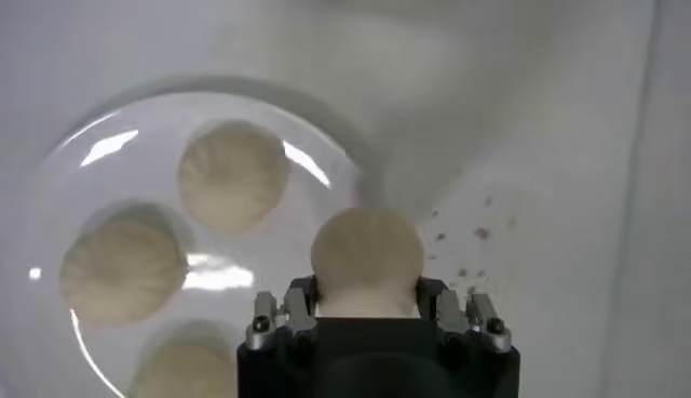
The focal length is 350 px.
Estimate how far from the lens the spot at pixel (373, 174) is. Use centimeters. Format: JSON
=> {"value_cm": 35.3}
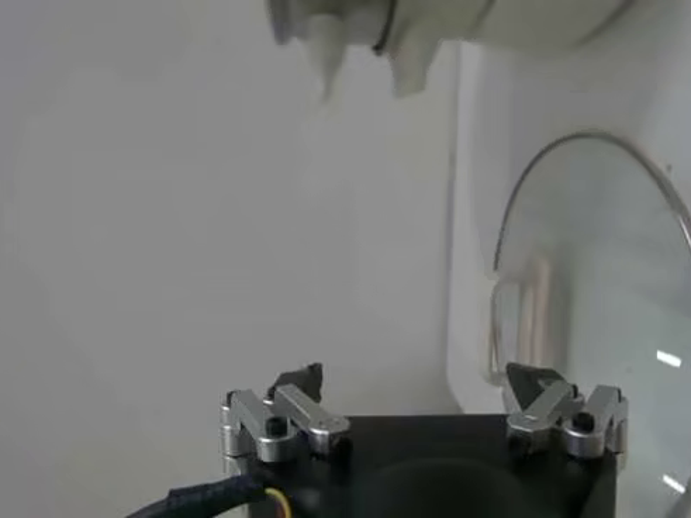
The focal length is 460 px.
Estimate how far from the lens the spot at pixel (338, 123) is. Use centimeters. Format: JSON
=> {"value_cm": 62.9}
